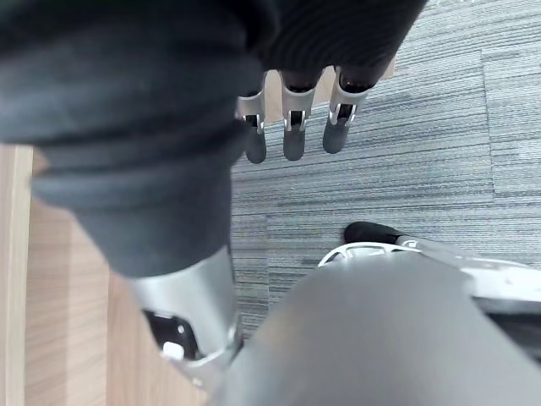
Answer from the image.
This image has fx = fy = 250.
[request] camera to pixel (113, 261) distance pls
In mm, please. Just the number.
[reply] 65
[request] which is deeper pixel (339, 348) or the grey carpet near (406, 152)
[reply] grey carpet near (406, 152)
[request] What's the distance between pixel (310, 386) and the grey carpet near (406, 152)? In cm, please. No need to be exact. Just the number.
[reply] 58
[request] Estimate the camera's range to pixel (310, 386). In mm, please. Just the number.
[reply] 73
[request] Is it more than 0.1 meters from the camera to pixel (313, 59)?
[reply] no
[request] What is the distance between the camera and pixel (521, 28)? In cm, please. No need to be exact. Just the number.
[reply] 48
